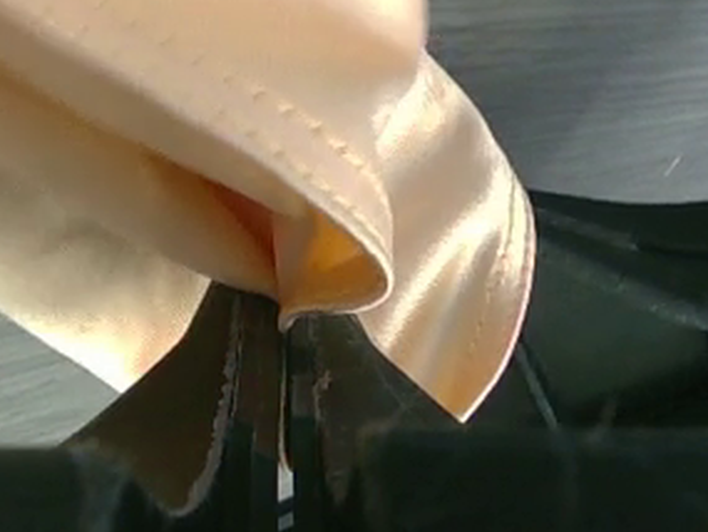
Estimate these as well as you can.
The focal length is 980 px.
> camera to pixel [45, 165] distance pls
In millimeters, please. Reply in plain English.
The range from the camera to pixel [45, 165] is 135 millimeters.
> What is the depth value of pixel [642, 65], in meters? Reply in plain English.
The camera is separated from pixel [642, 65] by 0.256 meters.
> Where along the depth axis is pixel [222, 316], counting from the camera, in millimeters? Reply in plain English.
The camera sees pixel [222, 316] at a depth of 116 millimeters.
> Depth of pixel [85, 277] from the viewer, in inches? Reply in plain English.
In camera coordinates, pixel [85, 277] has a depth of 6.2 inches.
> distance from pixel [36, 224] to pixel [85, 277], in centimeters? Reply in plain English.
The segment joining pixel [36, 224] and pixel [85, 277] has a length of 1.3 centimeters.
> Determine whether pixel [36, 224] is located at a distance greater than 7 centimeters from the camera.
Yep
